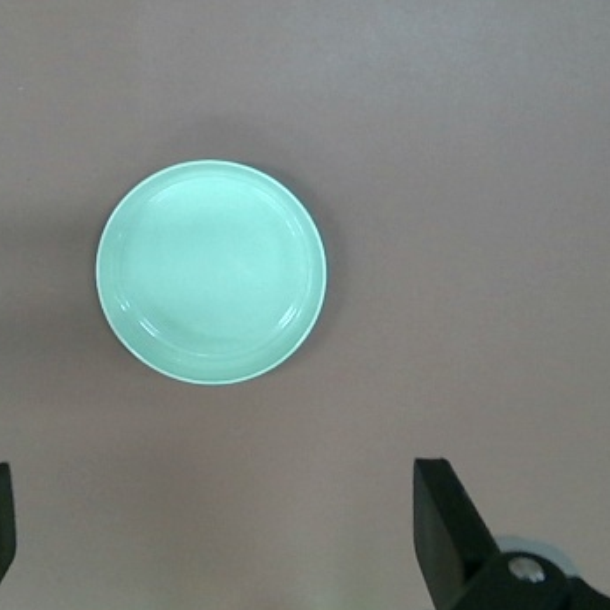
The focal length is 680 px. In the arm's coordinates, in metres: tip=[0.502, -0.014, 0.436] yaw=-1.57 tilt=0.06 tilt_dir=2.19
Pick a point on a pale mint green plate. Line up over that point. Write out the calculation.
Pale mint green plate: pixel (209, 274)
Going straight down, the gripper lands at: (264, 219)
Offset right in the image ~ -0.049 m
Offset up in the image ~ -0.050 m
Image right, in the arm's axes = (cos(yaw), sin(yaw)) = (cos(-1.57), sin(-1.57)) = (0.001, -1.000)
Image up, in the arm's axes = (-sin(yaw), cos(yaw)) = (1.000, 0.001)
Move = offset right * image right + offset up * image up = -0.049 * (0.001, -1.000) + (-0.050) * (1.000, 0.001) = (-0.050, 0.049) m
New position = tip + move = (0.502, -0.014) + (-0.050, 0.049) = (0.452, 0.035) m
Length of the move = sqrt((-0.050)**2 + 0.049**2) = 0.070 m
Already lined up (within 0.02 m)? 0.070 >= 0.02, so no
